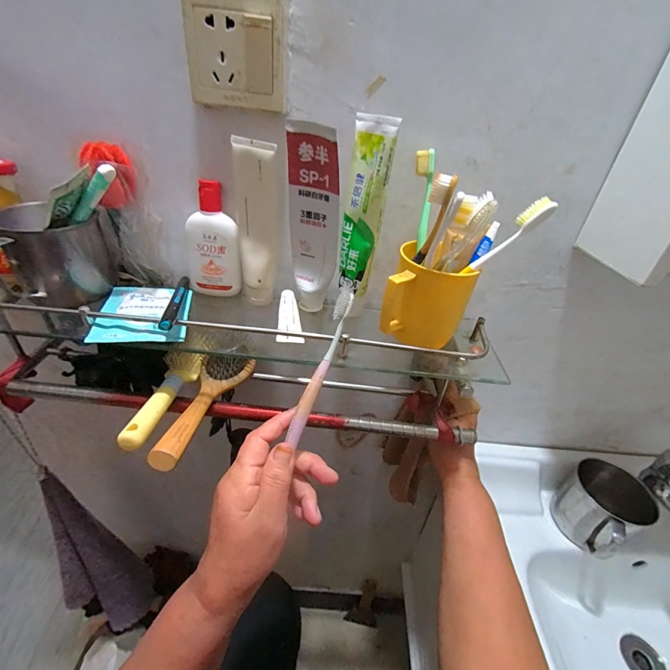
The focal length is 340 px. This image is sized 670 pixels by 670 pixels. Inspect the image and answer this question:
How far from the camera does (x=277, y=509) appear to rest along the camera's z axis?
27.3cm

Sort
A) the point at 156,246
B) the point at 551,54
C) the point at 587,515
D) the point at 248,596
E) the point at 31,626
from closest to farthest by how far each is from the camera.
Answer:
the point at 248,596, the point at 551,54, the point at 156,246, the point at 587,515, the point at 31,626

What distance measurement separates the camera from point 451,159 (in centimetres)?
35.2

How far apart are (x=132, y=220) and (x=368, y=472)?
570 millimetres

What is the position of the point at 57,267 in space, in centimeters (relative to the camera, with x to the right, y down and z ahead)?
(-28.3, -6.9, 34.4)

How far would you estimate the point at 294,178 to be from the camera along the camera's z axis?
337 millimetres

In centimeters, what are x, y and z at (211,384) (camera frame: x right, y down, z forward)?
(-14.5, 5.8, 39.5)

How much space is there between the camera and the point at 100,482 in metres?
0.73

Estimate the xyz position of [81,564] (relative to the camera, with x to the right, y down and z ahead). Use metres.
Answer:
(-0.437, 0.396, 0.580)

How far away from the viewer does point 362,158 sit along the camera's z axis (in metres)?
0.33

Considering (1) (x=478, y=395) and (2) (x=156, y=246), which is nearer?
(2) (x=156, y=246)

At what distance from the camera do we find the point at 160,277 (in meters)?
0.43

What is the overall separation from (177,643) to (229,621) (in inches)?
1.58

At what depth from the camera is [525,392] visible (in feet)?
1.69

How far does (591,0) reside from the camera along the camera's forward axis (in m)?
0.28

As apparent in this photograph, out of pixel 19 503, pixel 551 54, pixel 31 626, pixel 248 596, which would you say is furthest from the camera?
pixel 19 503

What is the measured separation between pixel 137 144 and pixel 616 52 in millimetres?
471

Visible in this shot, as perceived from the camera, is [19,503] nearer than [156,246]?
No

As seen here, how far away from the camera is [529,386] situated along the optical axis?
1.669 feet

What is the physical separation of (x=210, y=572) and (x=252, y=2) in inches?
18.11

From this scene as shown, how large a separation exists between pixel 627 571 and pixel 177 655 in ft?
2.12

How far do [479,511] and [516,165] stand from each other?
14.83 inches

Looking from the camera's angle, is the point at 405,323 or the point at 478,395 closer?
the point at 405,323
